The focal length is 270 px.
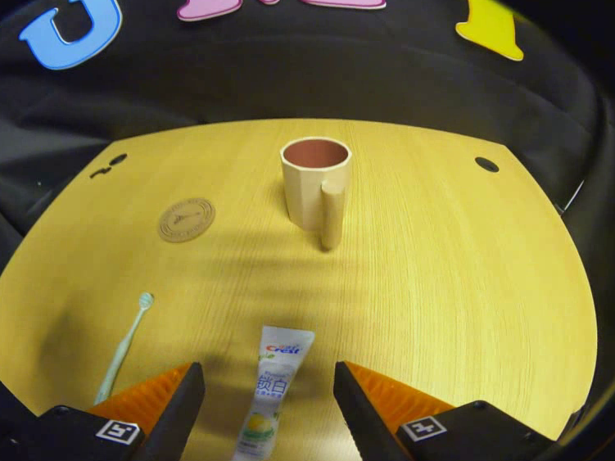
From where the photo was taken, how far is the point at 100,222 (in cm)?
37.4

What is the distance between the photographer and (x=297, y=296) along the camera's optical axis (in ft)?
0.883

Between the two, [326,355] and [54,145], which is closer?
[326,355]

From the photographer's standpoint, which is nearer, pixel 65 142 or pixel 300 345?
pixel 300 345

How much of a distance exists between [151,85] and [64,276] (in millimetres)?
500

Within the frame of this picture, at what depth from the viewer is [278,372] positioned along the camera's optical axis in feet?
0.662

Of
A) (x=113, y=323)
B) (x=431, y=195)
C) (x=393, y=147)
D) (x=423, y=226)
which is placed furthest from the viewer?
(x=393, y=147)

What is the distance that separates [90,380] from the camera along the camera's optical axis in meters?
0.181

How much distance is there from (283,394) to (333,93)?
1.917 feet

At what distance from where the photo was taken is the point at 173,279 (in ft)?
0.942

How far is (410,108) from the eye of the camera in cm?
49.6

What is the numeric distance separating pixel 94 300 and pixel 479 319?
19.29 inches

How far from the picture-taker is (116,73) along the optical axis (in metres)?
0.378

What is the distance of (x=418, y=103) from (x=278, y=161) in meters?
0.352

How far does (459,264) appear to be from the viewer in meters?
0.289

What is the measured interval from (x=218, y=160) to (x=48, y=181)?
0.700 metres

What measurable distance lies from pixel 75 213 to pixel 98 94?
14.17 inches

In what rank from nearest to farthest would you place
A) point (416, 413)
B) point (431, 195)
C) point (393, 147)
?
1. point (416, 413)
2. point (431, 195)
3. point (393, 147)

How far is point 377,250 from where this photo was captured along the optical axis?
1.010 feet

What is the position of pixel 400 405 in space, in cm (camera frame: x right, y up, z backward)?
(4.5, -8.4, -8.6)

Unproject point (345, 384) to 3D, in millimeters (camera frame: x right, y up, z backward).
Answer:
(24, -91, -117)

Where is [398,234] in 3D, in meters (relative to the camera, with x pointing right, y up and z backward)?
(0.117, -0.004, -0.324)

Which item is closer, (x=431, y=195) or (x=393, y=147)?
(x=431, y=195)
